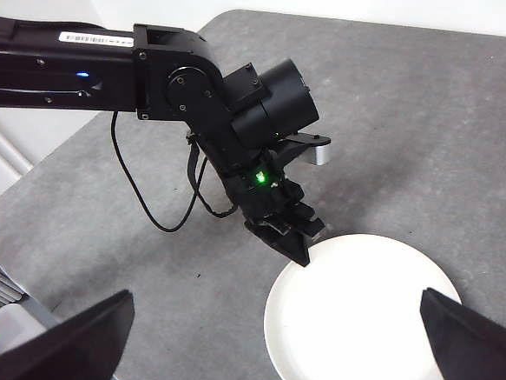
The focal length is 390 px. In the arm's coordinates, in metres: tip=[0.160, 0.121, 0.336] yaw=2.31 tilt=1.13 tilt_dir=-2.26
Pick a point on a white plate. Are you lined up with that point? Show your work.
White plate: at (365, 330)
Spot straight below the gripper: below the image
Gap right in the image ≈ 0.013 m
Gap up in the image ≈ 0.127 m
Image right, in the arm's axes = (cos(yaw), sin(yaw)) = (cos(2.31), sin(2.31)) = (-0.674, 0.739)
Image up, in the arm's axes = (-sin(yaw), cos(yaw)) = (-0.739, -0.674)
Move = gap right * image right + gap up * image up = 0.013 * (-0.674, 0.739) + 0.127 * (-0.739, -0.674) = (-0.103, -0.076) m
Goal = tip + move = (0.160, 0.121) + (-0.103, -0.076) = (0.057, 0.045) m
Length of the move = sqrt((-0.103)^2 + (-0.076)^2) = 0.128 m
Lined up (within 0.02 m)? 0.128 >= 0.02, so no
